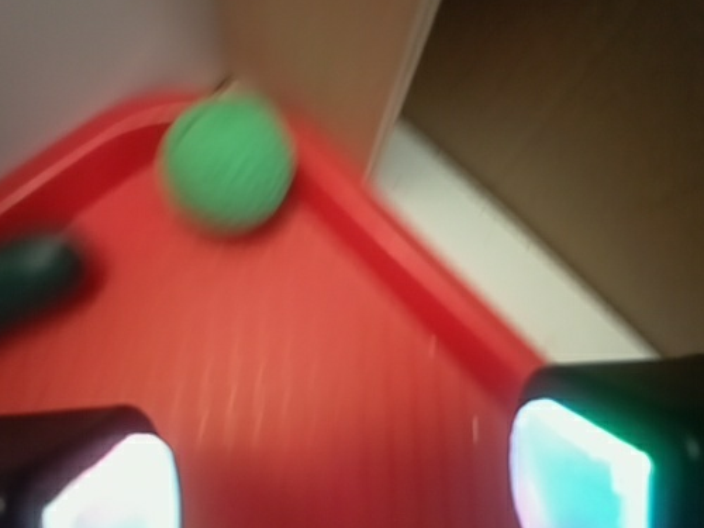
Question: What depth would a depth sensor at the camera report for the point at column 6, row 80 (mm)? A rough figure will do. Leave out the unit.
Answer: 119

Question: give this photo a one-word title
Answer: corner

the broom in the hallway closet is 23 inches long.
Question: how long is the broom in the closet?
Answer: the broom is 23 inches long.

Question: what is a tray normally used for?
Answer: it's used for holding or carrying things.

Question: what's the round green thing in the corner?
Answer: a green ball

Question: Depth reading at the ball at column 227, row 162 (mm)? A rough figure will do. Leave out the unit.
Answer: 130

